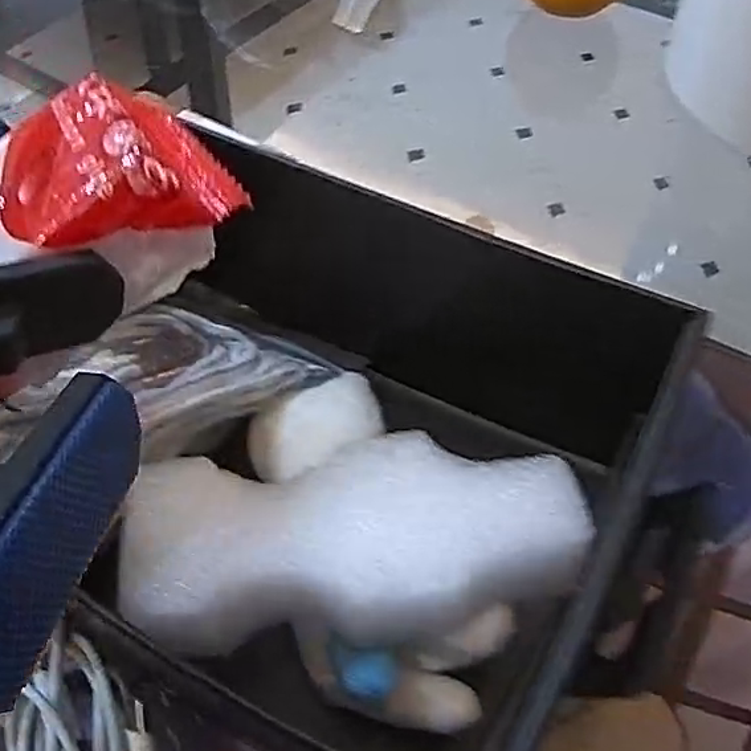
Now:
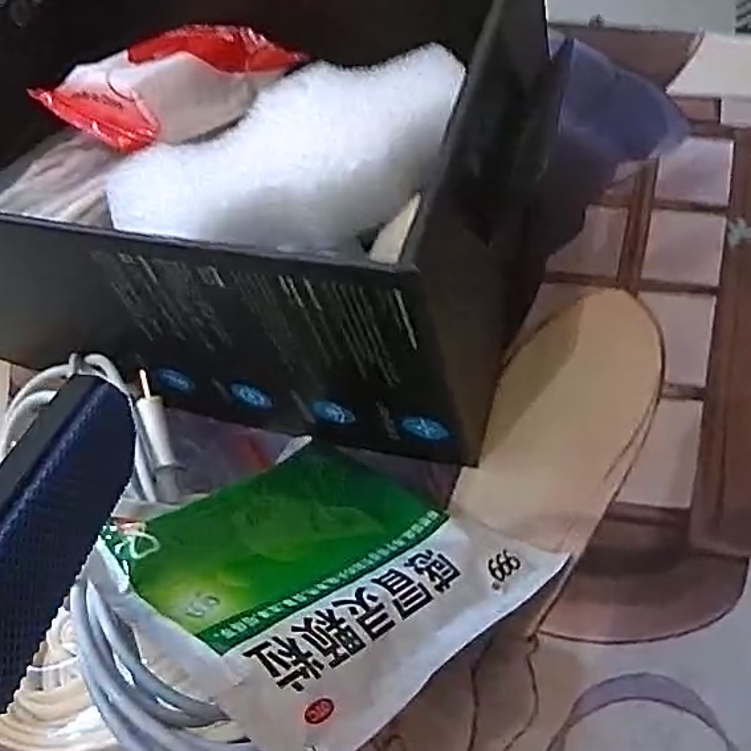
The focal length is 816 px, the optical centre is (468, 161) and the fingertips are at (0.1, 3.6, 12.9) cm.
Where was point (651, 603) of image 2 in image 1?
out of view
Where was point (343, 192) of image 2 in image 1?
[396, 613]
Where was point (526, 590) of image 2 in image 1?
out of view
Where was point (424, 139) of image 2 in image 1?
[516, 586]
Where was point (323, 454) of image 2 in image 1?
out of view
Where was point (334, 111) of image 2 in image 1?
[417, 511]
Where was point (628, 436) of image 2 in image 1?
out of view
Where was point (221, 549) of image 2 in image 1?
out of view
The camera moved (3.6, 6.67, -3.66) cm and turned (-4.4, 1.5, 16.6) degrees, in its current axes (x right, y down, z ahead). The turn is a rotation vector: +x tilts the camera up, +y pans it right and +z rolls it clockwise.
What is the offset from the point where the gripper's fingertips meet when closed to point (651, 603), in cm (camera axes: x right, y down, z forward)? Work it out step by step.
In image 1: out of view, so can't triangulate
Depth by eye ~ 15.0 cm
Right of the camera ~ 3.8 cm
Down from the camera ~ 9.3 cm
Offset = (right, down, depth) - fingertips = (3.8, 9.3, 15.0) - (0.1, 3.6, 12.9) = (3.7, 5.7, 2.1) cm
Would the fingertips close on that exact spot? no
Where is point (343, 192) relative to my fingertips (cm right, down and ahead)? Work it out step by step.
In image 1: (396, 613)
Lens distortion: too large to triangulate
Depth by eye ~ 17.8 cm
Right of the camera = (x - centre x) * depth / focal length = (343 - 468) * 17.8 / 816 = -2.7 cm
Down from the camera = (y - centre y) * depth / focal length = (192 - 161) * 17.8 / 816 = 0.7 cm
Offset = (right, down, depth) - fingertips = (-2.7, 0.7, 17.8) - (0.1, 3.6, 12.9) = (-2.8, -2.9, 4.9) cm
Would the fingertips close on that exact spot? no
